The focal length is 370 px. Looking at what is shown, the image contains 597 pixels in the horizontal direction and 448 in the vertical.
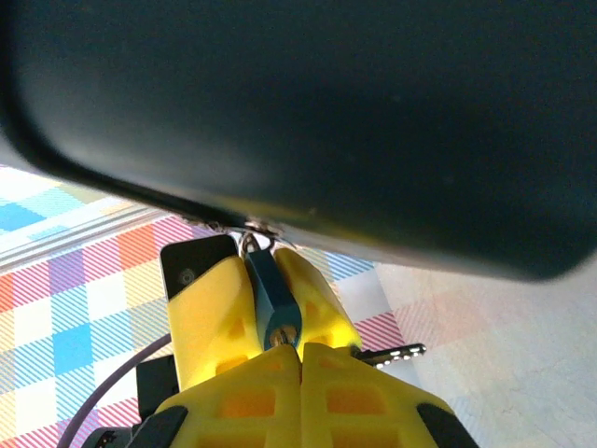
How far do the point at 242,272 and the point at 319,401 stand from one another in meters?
0.049

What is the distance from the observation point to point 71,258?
836mm

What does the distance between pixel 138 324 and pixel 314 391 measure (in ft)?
2.585

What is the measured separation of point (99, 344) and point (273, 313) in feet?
2.654

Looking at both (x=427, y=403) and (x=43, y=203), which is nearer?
(x=427, y=403)

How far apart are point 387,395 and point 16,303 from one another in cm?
100.1

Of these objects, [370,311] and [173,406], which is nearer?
[173,406]

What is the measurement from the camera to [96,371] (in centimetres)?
74.0

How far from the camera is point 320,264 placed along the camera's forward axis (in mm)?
755

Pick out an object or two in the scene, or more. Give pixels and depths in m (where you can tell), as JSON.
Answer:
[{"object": "thin silver key", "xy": [396, 353]}, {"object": "small blue padlock", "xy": [273, 291], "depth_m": 0.097}]

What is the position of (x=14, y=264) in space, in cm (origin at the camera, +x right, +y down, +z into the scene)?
(-64.9, 9.1, 84.2)

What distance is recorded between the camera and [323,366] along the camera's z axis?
7.8cm

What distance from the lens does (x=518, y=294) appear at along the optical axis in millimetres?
190

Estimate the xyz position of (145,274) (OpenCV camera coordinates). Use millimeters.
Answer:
(-324, 108, 798)

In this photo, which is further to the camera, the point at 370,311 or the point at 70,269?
the point at 70,269

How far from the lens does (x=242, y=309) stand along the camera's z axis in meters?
0.101

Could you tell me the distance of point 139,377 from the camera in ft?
0.506

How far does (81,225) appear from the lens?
0.825 metres
